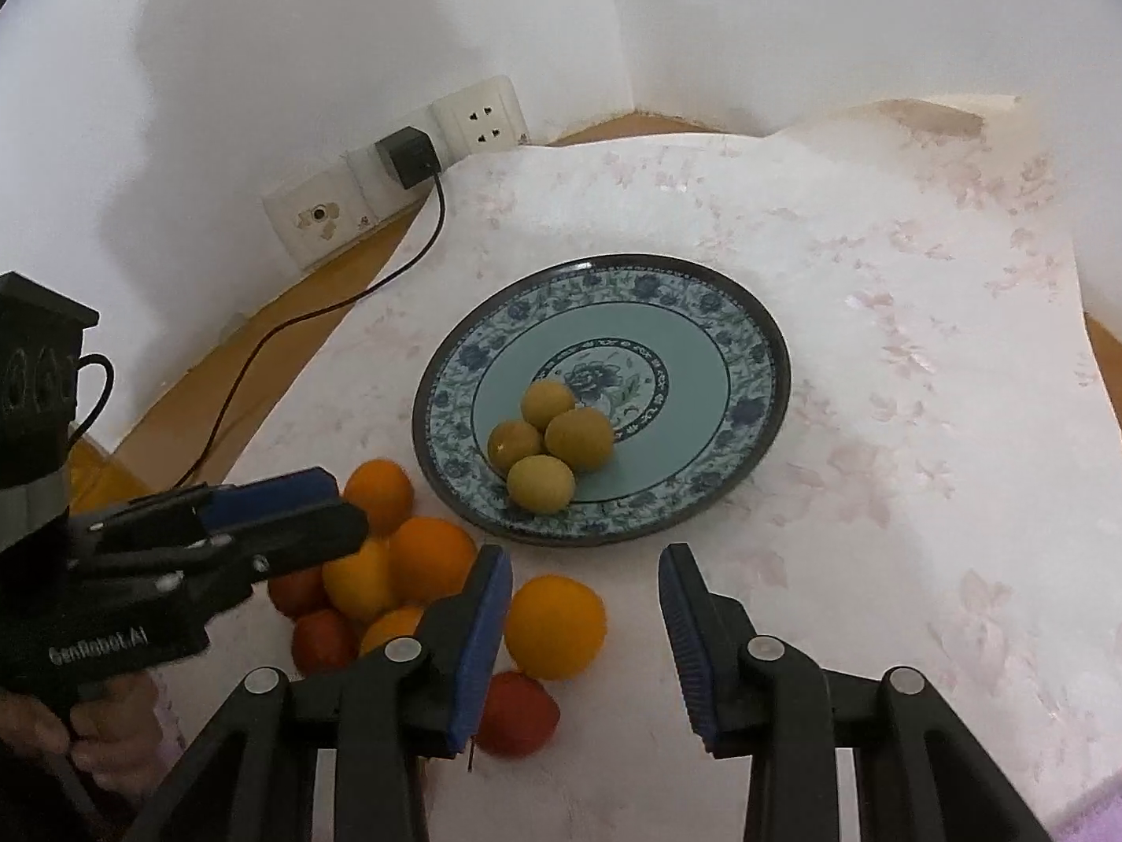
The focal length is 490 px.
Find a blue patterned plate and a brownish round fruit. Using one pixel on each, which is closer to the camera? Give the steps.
Blue patterned plate: at (658, 343), depth: about 23.9 cm
Brownish round fruit: at (579, 435), depth: about 18.8 cm
Depths: 18.8 < 23.9
Closer: brownish round fruit
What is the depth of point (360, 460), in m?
0.243
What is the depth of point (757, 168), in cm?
33.4
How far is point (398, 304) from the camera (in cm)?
32.7
